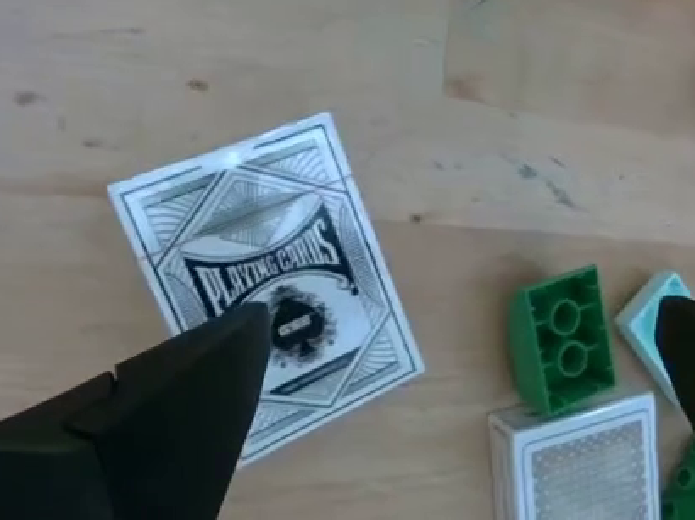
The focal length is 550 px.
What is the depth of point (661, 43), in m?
0.235
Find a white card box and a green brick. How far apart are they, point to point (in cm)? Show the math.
White card box: at (266, 278), depth ≈ 16.2 cm
Green brick: at (561, 339), depth ≈ 19.9 cm
Gap across the image ≈ 10.1 cm
Depth gap = 19.9 - 16.2 = 3.7 cm
Total distance = √(gap across the image² + depth gap²) = √(10.1² + 3.7²) = 10.8 cm
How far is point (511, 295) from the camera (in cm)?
21.3
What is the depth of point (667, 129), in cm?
23.8
